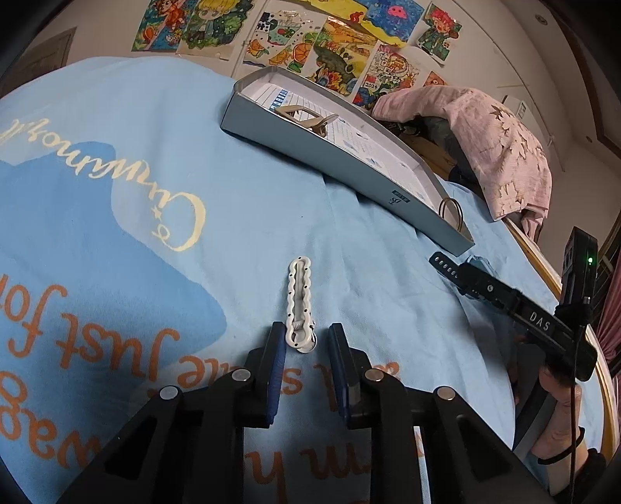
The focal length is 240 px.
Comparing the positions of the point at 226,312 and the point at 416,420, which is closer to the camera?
the point at 416,420

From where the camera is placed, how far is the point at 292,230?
0.15 m

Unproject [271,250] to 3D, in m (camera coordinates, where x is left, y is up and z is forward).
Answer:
(0.019, 0.011, 0.128)

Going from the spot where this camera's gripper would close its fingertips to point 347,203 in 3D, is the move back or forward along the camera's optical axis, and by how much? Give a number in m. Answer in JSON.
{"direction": "forward", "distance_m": 0.075}

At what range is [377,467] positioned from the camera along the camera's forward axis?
0.04m

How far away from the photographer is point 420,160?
0.43m

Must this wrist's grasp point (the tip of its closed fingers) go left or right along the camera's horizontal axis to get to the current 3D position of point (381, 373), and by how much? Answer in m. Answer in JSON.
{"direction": "right", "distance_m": 0.027}

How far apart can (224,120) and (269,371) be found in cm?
19.5

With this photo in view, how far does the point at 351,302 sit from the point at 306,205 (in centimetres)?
8.2

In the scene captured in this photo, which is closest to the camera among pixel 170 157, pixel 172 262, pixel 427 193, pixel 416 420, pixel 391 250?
pixel 416 420

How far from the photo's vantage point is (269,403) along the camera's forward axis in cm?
6.8

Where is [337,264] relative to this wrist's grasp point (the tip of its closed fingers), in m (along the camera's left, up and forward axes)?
(-0.018, 0.038, 0.012)

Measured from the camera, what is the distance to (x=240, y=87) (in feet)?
0.59

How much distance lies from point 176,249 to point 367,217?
6.48 inches

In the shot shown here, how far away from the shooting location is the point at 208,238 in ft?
0.37

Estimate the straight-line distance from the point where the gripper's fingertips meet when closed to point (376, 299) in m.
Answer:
0.04

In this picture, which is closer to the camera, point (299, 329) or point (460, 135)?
point (299, 329)

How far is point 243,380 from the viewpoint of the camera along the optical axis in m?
0.07

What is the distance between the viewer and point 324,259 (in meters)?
0.14

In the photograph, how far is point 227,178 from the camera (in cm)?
14.7

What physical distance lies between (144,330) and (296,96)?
0.39 m

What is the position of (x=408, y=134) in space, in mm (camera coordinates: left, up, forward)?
(-427, 573, 828)

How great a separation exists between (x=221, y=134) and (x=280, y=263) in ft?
0.45

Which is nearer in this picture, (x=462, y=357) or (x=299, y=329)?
(x=299, y=329)

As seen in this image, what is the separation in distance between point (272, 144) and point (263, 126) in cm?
1.9

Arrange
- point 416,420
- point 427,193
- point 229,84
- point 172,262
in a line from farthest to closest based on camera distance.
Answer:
point 427,193
point 229,84
point 172,262
point 416,420

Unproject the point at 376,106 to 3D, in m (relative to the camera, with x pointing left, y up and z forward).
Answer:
(-0.308, 0.727, 0.847)
